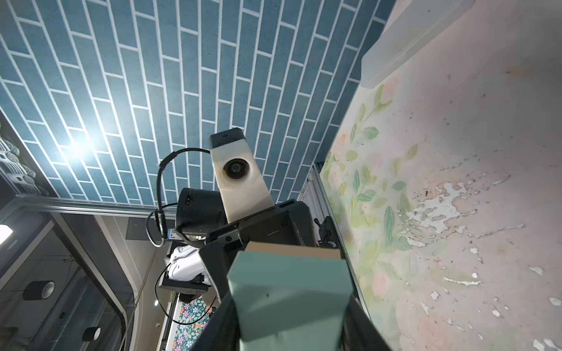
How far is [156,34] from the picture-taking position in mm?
414

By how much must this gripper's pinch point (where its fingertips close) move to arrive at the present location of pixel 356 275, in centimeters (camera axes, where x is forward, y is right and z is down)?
(31.7, 15.1, 13.2)

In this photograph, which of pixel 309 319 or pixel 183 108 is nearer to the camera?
pixel 309 319

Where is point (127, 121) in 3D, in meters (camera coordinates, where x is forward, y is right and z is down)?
(0.521, -0.413, -0.148)

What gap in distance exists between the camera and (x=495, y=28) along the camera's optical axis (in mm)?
225

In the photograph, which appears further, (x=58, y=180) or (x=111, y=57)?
(x=58, y=180)

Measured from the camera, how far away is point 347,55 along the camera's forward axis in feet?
1.550

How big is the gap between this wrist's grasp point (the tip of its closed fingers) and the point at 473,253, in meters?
0.252

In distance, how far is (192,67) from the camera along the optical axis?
458mm

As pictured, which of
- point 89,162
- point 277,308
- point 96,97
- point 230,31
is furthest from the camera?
point 89,162

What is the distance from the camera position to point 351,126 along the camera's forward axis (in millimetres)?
485

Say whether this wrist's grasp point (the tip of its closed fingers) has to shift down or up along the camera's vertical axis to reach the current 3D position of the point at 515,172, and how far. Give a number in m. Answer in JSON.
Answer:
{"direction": "up", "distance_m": 0.059}

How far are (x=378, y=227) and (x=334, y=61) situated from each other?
372 millimetres

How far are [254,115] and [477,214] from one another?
18.99 inches

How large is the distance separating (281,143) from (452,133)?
419 millimetres

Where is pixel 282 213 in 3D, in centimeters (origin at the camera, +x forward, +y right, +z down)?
(17.1, -0.1, 2.6)

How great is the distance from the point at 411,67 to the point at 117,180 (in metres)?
0.830

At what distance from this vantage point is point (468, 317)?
0.724ft

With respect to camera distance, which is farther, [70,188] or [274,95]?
[70,188]

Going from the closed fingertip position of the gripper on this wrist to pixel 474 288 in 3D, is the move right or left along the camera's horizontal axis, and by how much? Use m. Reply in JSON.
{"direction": "right", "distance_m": 0.212}

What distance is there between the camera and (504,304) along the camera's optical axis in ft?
0.639

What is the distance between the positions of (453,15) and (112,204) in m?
0.982

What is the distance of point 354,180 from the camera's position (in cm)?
45.0

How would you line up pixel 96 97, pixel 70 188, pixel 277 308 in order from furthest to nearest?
pixel 70 188
pixel 96 97
pixel 277 308

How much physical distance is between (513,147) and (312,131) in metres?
0.434

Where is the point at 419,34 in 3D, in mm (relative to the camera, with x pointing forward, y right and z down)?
(293, 201, -204)

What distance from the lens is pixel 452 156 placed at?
0.836 ft
